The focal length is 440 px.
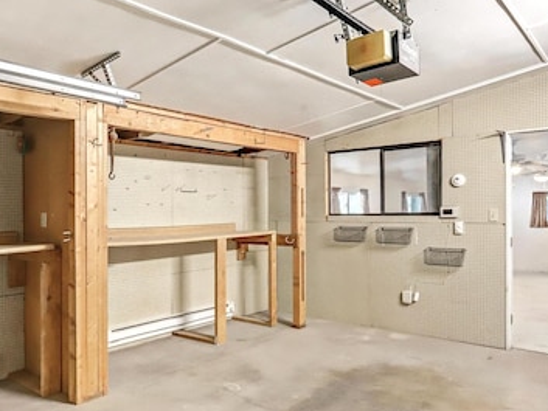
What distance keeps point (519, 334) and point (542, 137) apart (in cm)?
304

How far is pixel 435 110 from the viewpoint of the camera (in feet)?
15.8

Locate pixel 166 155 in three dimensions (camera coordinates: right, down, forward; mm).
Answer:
(-1163, -526, 4633)

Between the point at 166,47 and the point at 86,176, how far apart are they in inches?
39.3

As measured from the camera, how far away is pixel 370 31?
2.44m

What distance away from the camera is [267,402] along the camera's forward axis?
299 centimetres

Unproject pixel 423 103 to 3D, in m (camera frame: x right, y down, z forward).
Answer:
(1.45, -1.01, 4.65)

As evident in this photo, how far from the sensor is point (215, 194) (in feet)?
17.0

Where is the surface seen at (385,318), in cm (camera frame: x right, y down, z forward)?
(120, 126, 502)

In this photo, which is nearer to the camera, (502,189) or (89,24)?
(89,24)

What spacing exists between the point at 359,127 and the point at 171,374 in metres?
3.36

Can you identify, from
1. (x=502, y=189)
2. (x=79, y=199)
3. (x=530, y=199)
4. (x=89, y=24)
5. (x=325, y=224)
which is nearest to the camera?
(x=89, y=24)

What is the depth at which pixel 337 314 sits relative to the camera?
5346mm

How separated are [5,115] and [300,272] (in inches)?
131

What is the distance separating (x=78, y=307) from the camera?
2.82 m

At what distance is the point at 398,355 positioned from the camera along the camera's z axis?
4.11m

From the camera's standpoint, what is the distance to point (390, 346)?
440 cm

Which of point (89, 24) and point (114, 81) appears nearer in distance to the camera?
point (89, 24)

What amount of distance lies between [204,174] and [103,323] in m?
2.44

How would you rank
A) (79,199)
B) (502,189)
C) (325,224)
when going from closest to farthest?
(79,199) → (502,189) → (325,224)

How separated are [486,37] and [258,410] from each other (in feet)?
9.78

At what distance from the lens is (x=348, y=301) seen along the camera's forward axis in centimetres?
526

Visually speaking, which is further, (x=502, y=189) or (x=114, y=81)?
(x=502, y=189)
